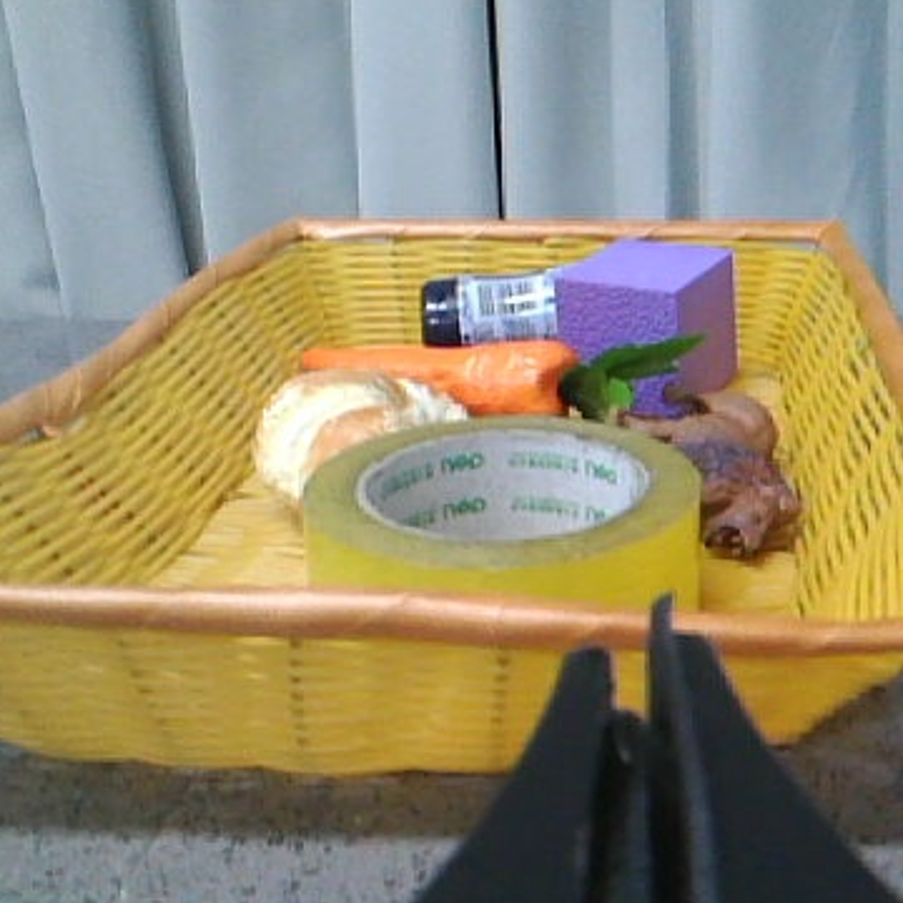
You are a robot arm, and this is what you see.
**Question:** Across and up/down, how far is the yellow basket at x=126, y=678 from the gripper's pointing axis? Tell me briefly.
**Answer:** Move 11.6 centimetres to the left and 8.9 centimetres down.

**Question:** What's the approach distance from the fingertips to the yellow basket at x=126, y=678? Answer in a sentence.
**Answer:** In the gripper's forward direction, the gap from the tips to the yellow basket at x=126, y=678 measures 14.5 centimetres.

